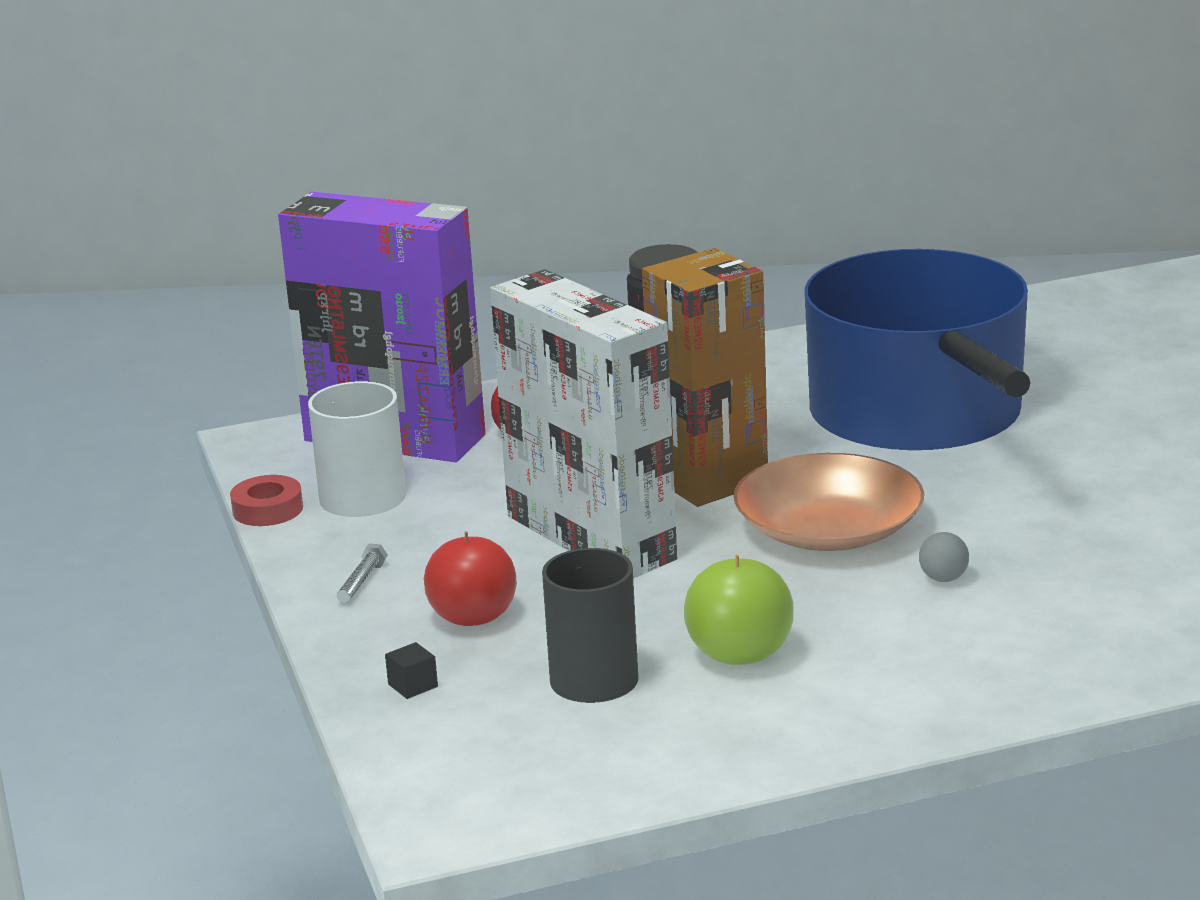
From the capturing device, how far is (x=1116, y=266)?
14.697ft

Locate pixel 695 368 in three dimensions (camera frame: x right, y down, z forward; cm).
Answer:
(7.9, -6.8, 201.4)

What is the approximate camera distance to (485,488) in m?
2.122

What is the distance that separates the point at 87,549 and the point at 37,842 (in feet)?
2.548

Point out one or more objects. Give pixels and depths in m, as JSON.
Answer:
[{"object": "mug", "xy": [357, 448], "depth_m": 2.057}, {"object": "pot", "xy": [916, 367], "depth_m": 2.109}]

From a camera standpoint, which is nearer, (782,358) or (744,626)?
(744,626)

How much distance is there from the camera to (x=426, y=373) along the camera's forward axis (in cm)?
214.2

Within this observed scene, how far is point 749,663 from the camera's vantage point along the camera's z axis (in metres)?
1.816

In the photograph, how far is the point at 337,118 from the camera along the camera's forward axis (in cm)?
447.2

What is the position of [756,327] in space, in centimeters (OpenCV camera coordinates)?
(13.2, -10.3, 203.4)

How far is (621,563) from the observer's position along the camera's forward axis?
1.799 meters

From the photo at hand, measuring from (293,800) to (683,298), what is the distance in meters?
1.261

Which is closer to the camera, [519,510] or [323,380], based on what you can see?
[519,510]

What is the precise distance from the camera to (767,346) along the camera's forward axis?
2371mm

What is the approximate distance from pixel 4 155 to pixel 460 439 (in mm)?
2607

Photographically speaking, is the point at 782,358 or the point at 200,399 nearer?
the point at 782,358

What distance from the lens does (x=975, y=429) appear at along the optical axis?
2.148m

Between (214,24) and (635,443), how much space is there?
270.4 centimetres
